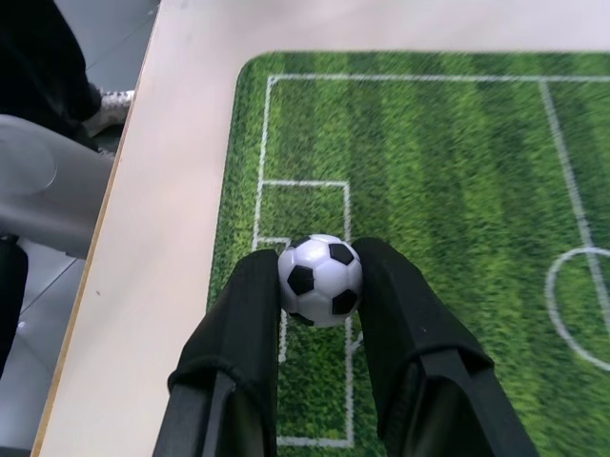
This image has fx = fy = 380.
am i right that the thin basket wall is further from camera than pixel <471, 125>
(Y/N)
I don't see any thin basket wall in this image.
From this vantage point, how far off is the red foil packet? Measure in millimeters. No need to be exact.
There isn't a red foil packet in this view.
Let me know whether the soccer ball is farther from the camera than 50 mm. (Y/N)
Y
